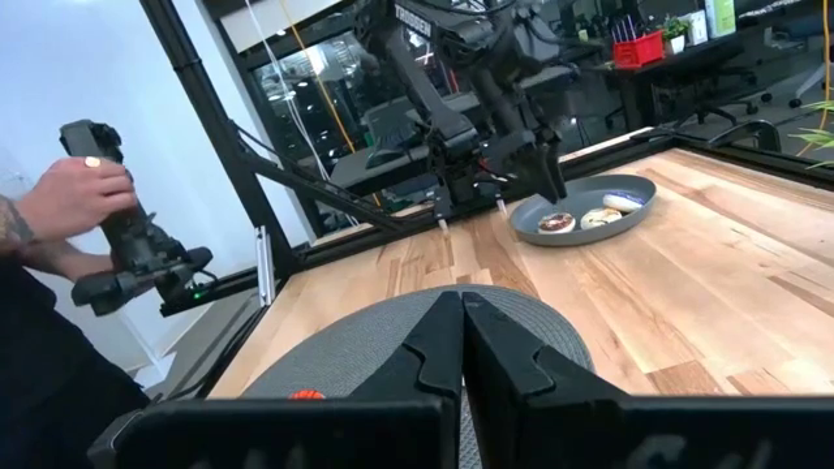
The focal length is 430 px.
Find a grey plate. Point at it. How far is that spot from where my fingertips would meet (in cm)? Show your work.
Where the fingertips would meet: at (464, 309), depth ≈ 10.9 cm
Grey plate: at (589, 189), depth ≈ 64.7 cm
Ahead = object depth - fingertip depth = 64.7 - 10.9 = 53.8 cm
Right of the fingertips ≈ 24.4 cm
Down from the fingertips ≈ -9.2 cm
Total distance = sqrt(ahead^2 + right^2 + down^2) = sqrt(53.8^2 + 24.4^2 + (-9.2)^2) = 59.8 cm
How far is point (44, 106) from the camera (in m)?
2.374
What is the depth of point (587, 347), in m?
0.349
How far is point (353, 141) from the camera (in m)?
3.855
